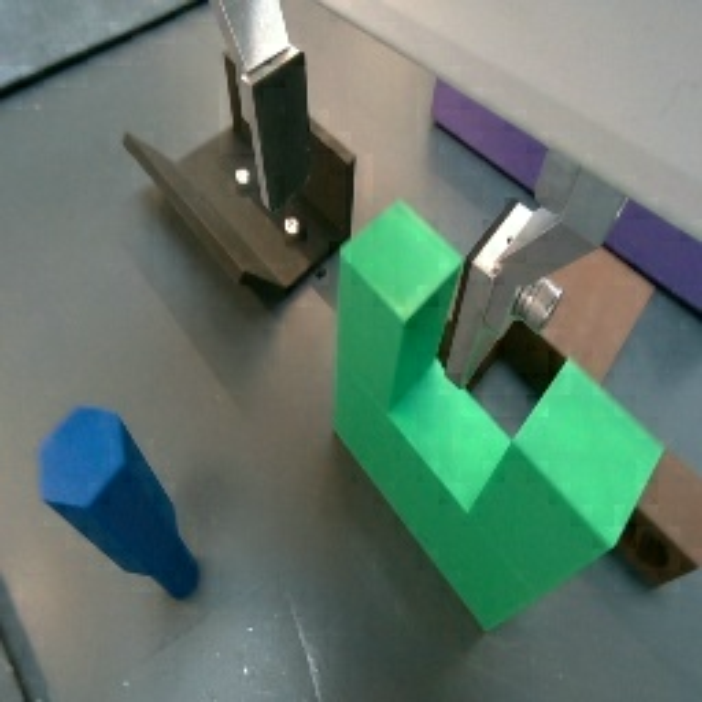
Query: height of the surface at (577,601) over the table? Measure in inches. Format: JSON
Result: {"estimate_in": 0.0}
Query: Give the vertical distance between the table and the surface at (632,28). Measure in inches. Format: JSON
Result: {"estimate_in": 6.9}
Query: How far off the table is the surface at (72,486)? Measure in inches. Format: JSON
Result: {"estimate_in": 3.9}
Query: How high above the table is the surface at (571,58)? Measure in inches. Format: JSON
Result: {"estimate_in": 6.8}
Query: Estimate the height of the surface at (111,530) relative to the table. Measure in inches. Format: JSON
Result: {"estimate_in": 3.3}
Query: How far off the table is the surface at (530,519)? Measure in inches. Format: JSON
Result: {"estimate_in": 3.2}
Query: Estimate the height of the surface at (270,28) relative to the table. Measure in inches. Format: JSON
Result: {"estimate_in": 5.5}
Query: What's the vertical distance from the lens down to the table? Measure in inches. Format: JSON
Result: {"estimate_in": 8.0}
